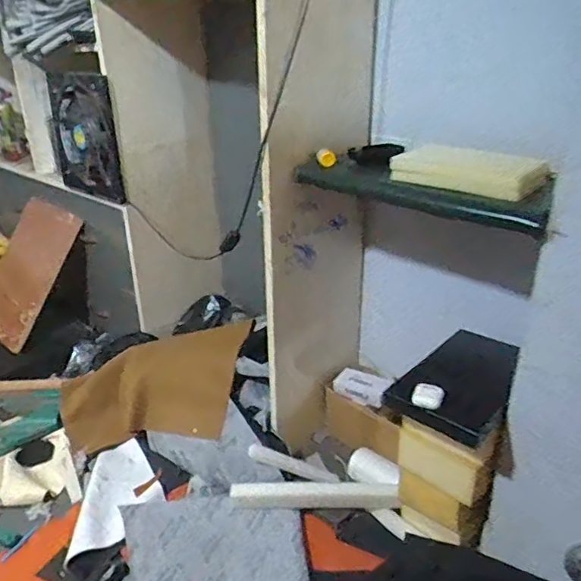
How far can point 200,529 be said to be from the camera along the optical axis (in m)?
1.031

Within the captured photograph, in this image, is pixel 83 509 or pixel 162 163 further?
pixel 162 163

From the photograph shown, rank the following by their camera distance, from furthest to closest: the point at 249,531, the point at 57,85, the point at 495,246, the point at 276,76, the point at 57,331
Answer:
the point at 57,331 → the point at 57,85 → the point at 249,531 → the point at 495,246 → the point at 276,76

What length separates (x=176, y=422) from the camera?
1.261m

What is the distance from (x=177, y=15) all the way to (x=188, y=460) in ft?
3.194

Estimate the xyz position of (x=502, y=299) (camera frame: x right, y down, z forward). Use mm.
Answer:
(431, 19, 1096)

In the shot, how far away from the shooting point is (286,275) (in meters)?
1.101

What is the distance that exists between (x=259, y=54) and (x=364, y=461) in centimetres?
83.5

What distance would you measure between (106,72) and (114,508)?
91.6 centimetres

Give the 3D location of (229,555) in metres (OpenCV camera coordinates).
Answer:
(-0.112, 0.484, 0.985)

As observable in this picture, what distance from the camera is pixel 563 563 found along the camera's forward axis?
0.915 meters

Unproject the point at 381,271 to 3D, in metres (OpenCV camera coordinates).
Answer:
(0.208, -0.042, 1.230)

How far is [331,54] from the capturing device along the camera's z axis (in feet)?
3.225

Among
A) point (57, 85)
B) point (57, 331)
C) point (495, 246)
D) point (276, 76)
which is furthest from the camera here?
point (57, 331)

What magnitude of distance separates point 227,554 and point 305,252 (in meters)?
0.588

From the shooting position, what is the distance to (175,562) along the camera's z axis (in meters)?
0.982

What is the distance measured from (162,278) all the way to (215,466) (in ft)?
1.723

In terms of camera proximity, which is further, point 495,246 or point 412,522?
point 412,522

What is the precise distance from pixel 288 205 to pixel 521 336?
0.559m

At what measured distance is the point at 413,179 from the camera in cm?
92.9

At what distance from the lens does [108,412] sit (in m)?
1.234

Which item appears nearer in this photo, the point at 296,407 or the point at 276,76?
the point at 276,76

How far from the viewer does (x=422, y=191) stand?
0.946 metres
